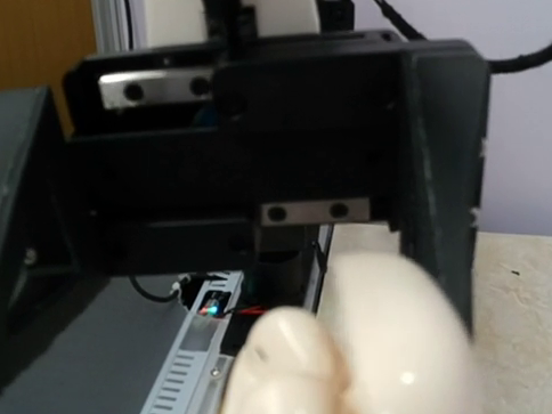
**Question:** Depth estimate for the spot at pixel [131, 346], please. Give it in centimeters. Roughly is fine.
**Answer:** 57 cm

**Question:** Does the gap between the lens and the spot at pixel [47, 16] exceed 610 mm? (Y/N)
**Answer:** Y

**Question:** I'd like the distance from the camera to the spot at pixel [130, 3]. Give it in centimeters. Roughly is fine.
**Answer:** 72 cm

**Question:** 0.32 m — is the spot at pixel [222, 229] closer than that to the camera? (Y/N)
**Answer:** Y

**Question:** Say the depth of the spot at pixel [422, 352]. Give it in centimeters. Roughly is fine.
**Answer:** 8 cm

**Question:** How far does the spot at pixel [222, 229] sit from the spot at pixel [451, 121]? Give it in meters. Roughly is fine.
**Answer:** 0.08 m

